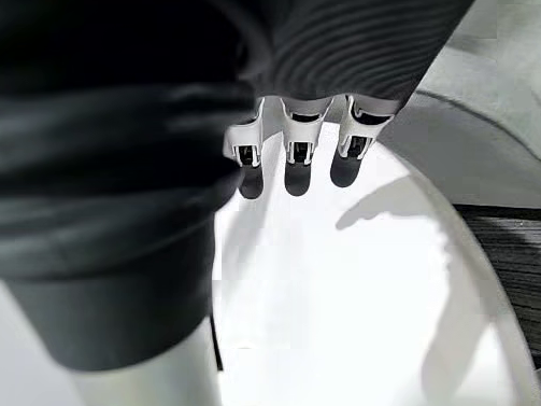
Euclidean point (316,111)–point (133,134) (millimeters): 79
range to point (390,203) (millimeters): 228
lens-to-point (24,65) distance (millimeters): 39
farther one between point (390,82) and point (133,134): point (390,82)
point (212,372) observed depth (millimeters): 75
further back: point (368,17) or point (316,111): point (316,111)
